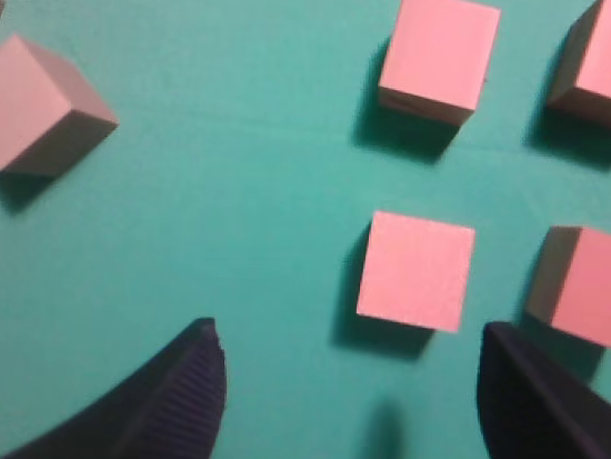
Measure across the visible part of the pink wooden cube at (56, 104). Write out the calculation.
Physical size: about 4.0 cm
Edge pixels: (56, 55), (56, 175)
Apparent size = 175 - 55 = 120 px
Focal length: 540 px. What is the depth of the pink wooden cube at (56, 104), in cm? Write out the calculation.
Distance from the camera = focal length * physical size / apparent size = 540 * 4.0 / 120 = 18.0 cm
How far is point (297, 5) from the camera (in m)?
0.194
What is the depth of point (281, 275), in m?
0.190
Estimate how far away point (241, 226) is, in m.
0.191
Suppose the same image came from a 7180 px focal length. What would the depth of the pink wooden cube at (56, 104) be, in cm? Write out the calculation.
Distance from the camera = focal length * physical size / apparent size = 7180 * 4.0 / 120 = 239.3 cm
